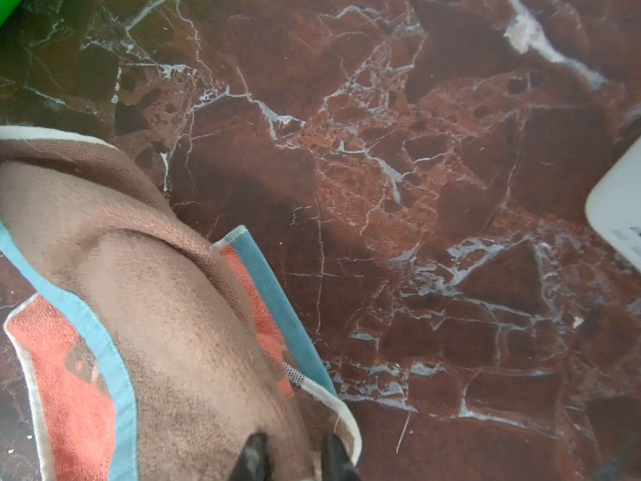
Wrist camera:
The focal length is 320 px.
**Is a leftward sweep from the image centre the one that risks meeting the towel at (179, 362)?**
yes

**From the viewpoint of someone looking back toward the camera, is the towel at (179, 362) on their left or right?**
right

